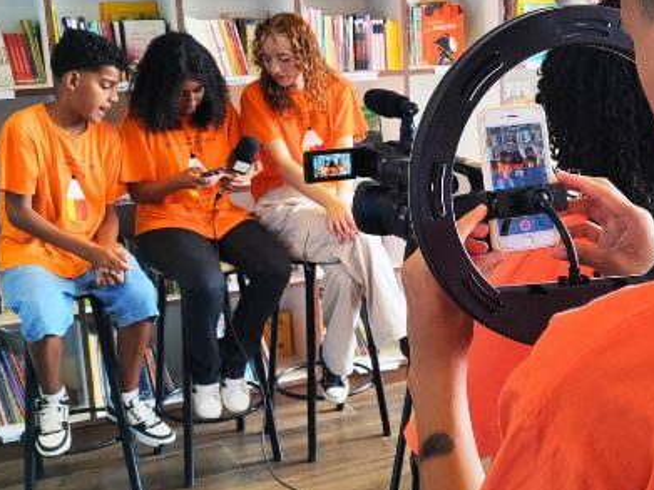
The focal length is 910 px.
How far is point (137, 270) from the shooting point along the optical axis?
2909 millimetres

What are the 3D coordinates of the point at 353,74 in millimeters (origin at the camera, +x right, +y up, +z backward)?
(102, 639, -3402)

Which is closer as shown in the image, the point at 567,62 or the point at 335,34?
the point at 567,62

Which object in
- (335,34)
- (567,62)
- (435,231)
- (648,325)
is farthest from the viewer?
(335,34)

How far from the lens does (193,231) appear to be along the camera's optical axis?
3.03 meters

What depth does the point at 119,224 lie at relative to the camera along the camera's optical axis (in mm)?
3305

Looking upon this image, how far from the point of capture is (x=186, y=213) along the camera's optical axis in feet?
10.0

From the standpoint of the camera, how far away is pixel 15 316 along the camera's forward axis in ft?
10.4

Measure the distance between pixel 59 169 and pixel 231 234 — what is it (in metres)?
0.57

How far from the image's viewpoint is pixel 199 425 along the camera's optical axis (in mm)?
3307

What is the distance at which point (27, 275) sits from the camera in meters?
2.75

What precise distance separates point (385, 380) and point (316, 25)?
1.38 meters

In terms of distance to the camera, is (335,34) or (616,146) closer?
(616,146)

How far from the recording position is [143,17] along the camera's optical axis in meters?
3.35

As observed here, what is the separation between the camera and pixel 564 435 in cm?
48

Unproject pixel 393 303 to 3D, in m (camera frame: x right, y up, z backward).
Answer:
(0.23, -0.20, -3.12)

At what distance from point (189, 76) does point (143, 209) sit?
0.47 meters

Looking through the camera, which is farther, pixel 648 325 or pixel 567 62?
pixel 567 62

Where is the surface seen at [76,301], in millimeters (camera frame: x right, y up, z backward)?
(-788, -177, -3024)

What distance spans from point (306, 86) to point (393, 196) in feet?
7.68

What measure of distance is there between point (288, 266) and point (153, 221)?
1.52ft

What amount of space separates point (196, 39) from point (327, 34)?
1.59ft

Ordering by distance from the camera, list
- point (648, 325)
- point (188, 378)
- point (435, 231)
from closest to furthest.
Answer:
1. point (648, 325)
2. point (435, 231)
3. point (188, 378)
